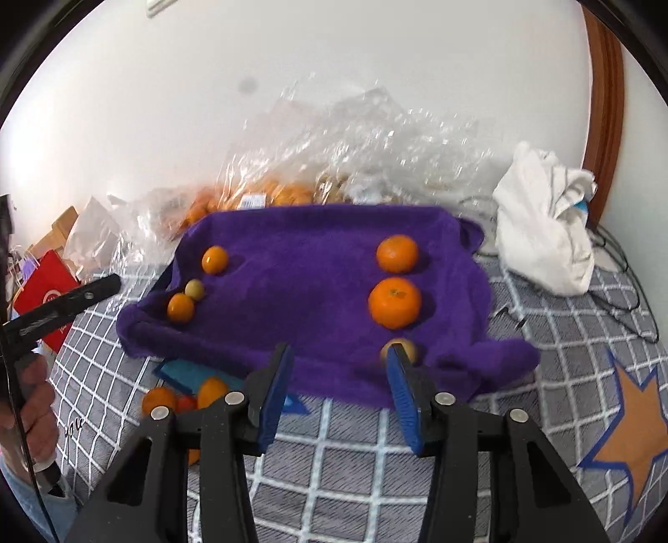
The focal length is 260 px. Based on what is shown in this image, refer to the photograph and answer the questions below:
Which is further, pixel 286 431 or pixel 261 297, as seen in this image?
pixel 261 297

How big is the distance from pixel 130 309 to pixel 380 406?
0.270 metres

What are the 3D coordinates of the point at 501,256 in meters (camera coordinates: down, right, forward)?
(-0.031, 0.177, 0.240)

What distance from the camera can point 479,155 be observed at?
0.987ft

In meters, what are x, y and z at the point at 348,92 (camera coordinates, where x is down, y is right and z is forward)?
(-0.300, 0.015, 0.323)

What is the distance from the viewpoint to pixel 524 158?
0.231 m

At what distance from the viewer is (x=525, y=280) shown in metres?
0.228

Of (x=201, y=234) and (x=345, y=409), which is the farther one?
(x=201, y=234)

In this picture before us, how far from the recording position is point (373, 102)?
1.051ft

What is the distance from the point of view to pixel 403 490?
0.125 meters

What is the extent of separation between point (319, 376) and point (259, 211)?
0.800ft

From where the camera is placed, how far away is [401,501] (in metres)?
0.119

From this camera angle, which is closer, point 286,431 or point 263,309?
point 286,431

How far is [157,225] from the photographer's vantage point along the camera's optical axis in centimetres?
34.0

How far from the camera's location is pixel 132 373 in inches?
8.13

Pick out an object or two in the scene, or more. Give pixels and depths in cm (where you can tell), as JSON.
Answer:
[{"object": "small greenish-brown fruit", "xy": [411, 348]}, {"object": "large mandarin", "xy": [395, 303], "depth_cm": 19.3}, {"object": "crumpled clear plastic bag", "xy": [267, 196]}, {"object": "blue card", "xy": [188, 372], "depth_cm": 20.7}, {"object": "checked bedspread", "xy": [557, 397]}]

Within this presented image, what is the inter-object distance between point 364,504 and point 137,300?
1.221 feet

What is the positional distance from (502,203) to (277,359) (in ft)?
0.994
